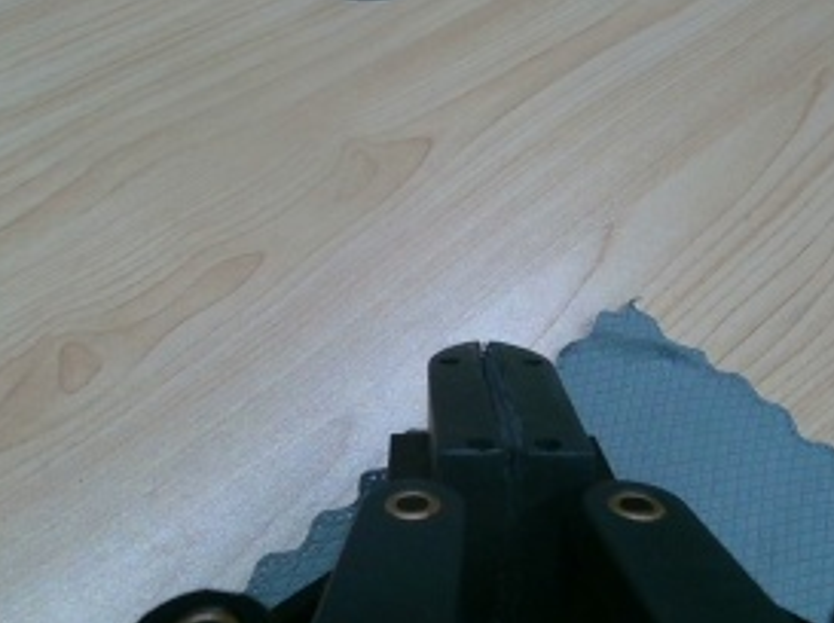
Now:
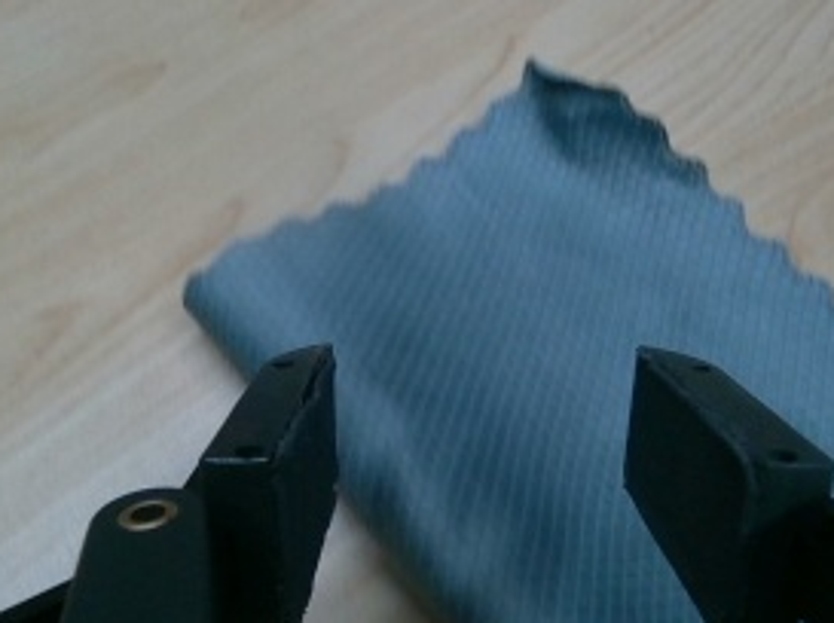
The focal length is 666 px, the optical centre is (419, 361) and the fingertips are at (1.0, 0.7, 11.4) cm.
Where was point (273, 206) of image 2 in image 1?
[380, 427]
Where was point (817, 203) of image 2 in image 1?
out of view
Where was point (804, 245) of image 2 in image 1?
out of view
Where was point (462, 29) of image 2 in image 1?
[560, 214]
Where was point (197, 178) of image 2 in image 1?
[303, 392]
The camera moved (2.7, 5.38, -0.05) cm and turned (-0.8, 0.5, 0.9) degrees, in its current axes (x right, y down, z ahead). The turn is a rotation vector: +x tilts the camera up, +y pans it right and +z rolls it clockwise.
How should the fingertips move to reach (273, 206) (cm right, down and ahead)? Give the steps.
In image 1: (380, 427)
Lens distortion: small
With the camera's turn undone = (380, 427) rotated by (0.8, -0.5, -0.9) degrees = (375, 418)
Parallax in y = 418 - 206 = 212 px
Pixels from centre = 418 - 361 = 57 px
Depth = (focal length * move down - pixels from centre * move ahead) / parallax = (666 * 5.38 - 57 * (-0.05)) / 212 = (3583.08 - (-2.85)) / 212 = 3585.93 / 212 = 16.9 cm
Right of the camera = (x - centre x) * depth / focal length = (273 - 419) * 16.9 / 666 = -3.7 cm
Down from the camera = (y - centre y) * depth / focal length = (206 - 361) * 16.9 / 666 = -3.9 cm
From the fingertips = (right, down, depth) - fingertips = (-3.7, -3.9, 16.9) - (1.0, 0.7, 11.4) = (-4.7, -4.6, 5.5) cm
Is that point where the fingertips would close? no
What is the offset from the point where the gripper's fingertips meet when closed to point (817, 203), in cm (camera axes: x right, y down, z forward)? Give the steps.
In image 1: out of view, so can't triangulate
Estimated depth ≈ 17.3 cm
Right of the camera ≈ 10.5 cm
Down from the camera ≈ -4.2 cm
From the fingertips = (right, down, depth) - fingertips = (10.5, -4.2, 17.3) - (1.0, 0.7, 11.4) = (9.5, -4.9, 5.9) cm
Is that point where the fingertips would close? no
